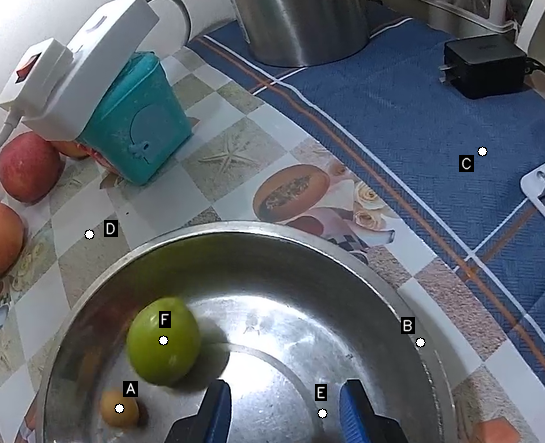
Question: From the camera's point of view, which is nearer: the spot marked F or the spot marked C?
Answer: spot marked F

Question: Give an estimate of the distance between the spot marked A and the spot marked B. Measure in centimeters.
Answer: 16.3

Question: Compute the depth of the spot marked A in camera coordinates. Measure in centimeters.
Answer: 16.1

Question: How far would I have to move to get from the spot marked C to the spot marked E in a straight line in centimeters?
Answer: 20.3

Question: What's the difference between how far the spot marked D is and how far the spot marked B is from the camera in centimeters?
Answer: 12.8

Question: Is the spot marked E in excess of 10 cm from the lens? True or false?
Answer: True

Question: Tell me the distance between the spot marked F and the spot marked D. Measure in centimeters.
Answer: 14.9

